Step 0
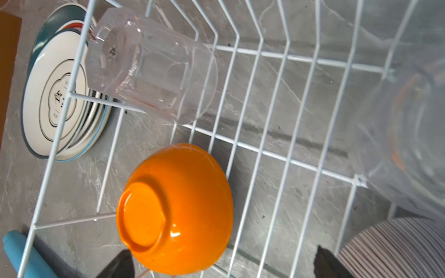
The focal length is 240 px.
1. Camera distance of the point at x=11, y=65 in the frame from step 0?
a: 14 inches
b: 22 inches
b
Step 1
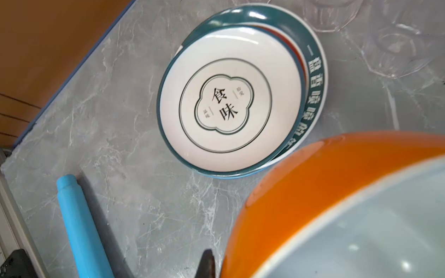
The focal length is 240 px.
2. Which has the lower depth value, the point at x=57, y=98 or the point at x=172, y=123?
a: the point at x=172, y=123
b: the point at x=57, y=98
a
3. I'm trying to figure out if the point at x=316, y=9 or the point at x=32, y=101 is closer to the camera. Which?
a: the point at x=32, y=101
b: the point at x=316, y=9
b
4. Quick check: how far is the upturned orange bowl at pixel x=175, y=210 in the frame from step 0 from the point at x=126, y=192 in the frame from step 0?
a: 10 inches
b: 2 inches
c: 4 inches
b
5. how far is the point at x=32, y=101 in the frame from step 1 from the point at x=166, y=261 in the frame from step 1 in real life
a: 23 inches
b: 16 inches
b
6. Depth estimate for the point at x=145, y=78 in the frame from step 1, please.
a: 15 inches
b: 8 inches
a
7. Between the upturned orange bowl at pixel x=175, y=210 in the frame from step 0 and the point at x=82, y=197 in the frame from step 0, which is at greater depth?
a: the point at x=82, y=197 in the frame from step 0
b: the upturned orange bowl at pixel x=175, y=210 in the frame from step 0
a
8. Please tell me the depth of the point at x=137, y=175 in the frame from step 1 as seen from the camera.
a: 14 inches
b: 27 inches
a
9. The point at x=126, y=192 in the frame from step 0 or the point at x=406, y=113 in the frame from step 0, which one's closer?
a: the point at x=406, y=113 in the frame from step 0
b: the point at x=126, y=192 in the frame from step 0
a
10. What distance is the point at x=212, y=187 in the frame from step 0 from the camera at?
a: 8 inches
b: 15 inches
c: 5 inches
a
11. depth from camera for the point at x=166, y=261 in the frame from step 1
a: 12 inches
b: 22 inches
a
